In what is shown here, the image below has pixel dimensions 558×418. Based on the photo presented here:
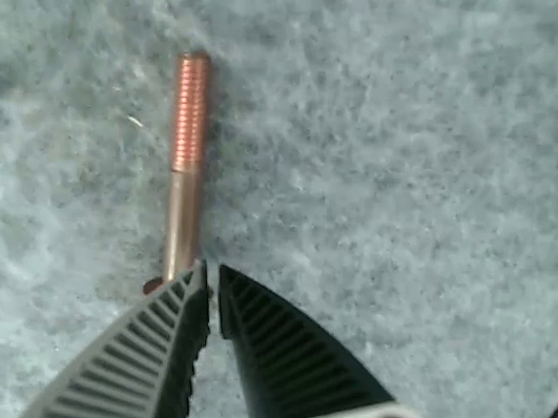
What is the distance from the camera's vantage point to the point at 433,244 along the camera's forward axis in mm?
144

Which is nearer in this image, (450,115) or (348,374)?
(348,374)

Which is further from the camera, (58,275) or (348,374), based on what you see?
(58,275)

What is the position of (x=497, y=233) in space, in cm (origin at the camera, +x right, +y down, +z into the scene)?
(6.5, 0.7, 14.4)

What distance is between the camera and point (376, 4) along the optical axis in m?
0.121

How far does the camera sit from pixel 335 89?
12.8cm

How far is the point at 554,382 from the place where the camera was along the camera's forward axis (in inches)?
6.36

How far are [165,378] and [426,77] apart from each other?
0.098 meters

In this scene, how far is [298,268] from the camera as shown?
0.476 feet

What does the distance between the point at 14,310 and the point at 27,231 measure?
28mm

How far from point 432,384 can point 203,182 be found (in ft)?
0.337

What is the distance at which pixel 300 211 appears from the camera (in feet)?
0.455

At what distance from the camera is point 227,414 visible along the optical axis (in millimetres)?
164

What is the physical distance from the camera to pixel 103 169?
132mm

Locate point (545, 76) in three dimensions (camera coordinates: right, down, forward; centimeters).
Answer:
(7.0, -3.5, 12.9)

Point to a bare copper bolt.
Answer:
(184, 171)

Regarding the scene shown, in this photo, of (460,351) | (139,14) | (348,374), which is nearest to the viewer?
(348,374)

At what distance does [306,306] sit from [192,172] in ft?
0.184
